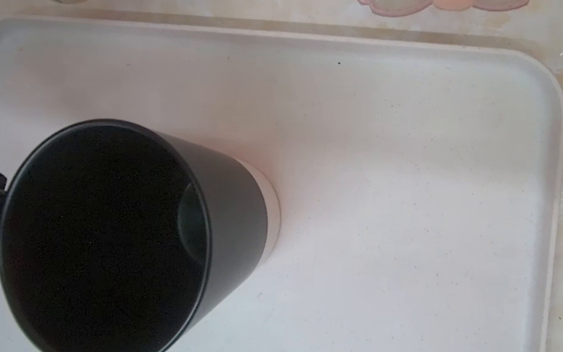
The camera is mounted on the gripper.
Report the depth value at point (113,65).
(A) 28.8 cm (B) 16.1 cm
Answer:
(A) 28.8 cm
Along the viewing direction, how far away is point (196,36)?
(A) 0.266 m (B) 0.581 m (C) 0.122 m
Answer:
(A) 0.266 m
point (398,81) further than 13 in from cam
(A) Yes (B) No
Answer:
(B) No
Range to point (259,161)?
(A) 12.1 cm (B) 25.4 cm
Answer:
(B) 25.4 cm
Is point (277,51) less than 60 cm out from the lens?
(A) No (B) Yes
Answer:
(B) Yes
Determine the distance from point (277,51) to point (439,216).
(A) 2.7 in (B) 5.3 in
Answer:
(B) 5.3 in
